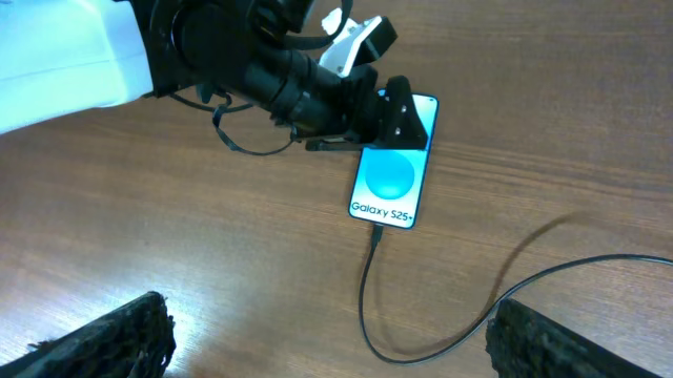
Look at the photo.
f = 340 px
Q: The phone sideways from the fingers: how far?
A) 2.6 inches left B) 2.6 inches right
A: B)
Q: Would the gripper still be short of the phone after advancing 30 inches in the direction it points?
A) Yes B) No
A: B)
